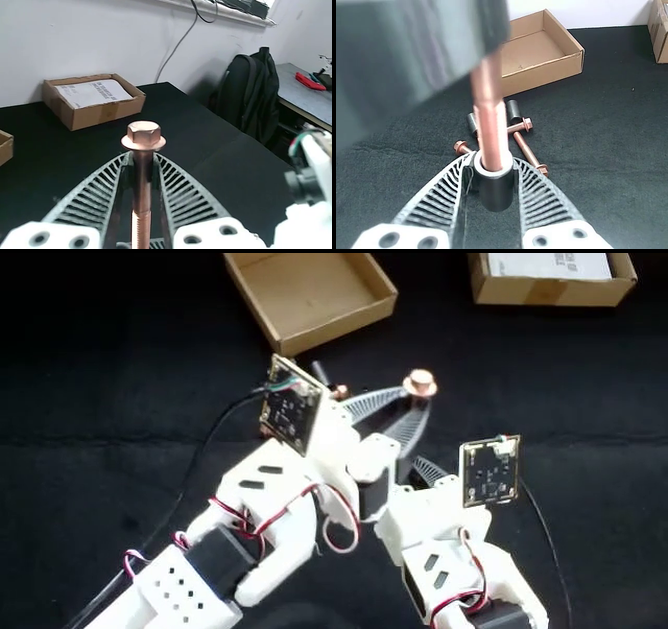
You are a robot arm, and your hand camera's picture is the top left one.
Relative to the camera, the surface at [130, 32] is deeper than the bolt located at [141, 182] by 49.1 centimeters.
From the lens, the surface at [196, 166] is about 50.2 centimeters away.
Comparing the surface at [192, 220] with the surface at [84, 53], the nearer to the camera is the surface at [192, 220].
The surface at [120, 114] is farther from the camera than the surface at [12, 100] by 8.1 centimeters.
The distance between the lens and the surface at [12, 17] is 40.4 centimeters.
